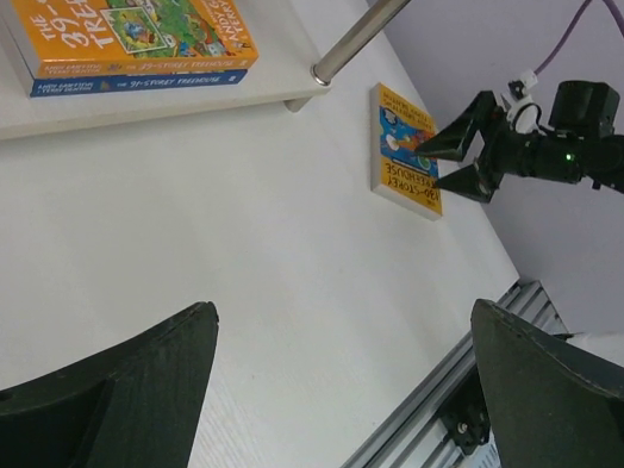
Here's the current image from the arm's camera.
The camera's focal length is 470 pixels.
Report the depth value at the blue-spined book at (93, 85). Answer in cm.
36.1 cm
Does reaching the blue-spined book at (93, 85) mean moving the hand left or right?
left
